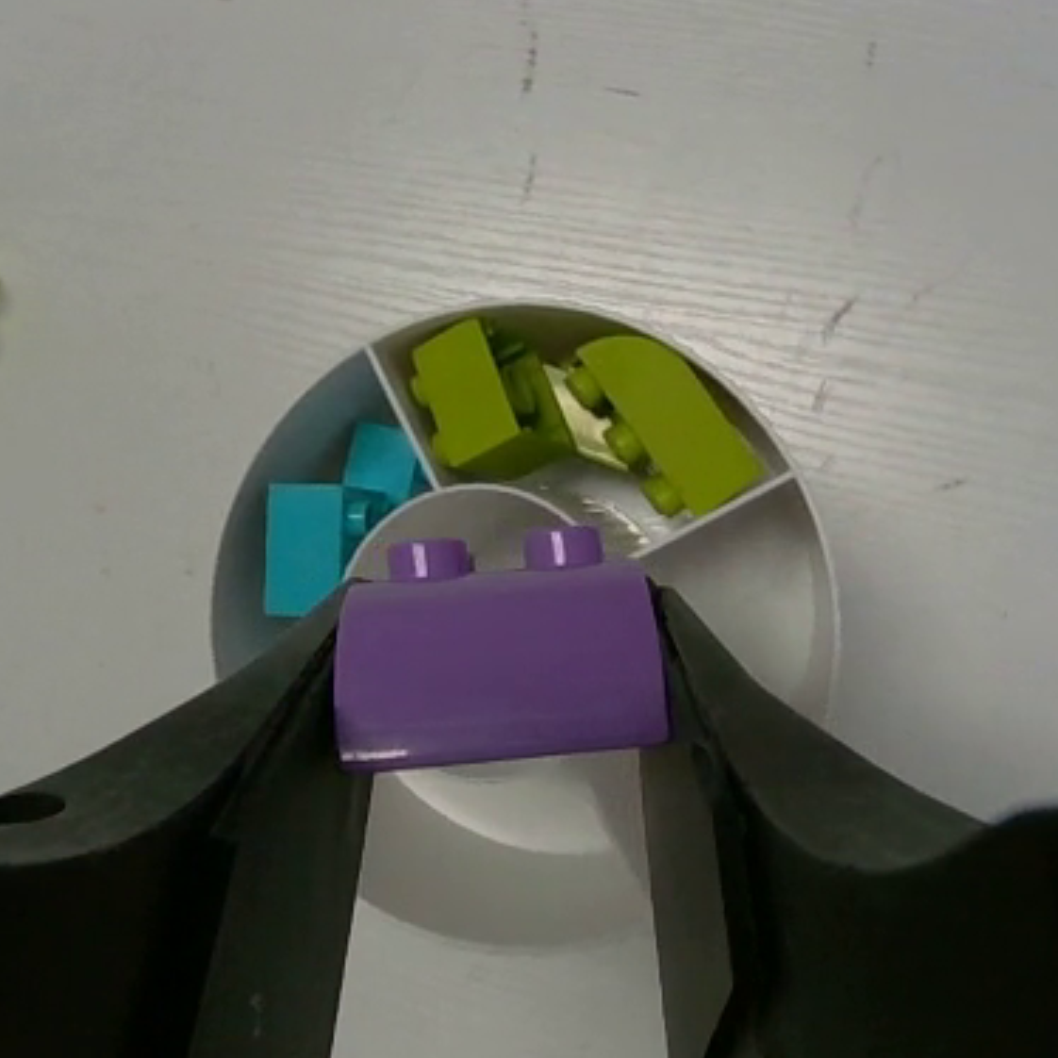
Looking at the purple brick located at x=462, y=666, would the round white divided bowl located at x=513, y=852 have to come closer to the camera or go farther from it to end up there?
Closer
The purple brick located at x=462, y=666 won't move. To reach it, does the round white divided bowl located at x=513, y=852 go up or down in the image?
Up
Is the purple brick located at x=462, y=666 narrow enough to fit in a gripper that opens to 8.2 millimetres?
No
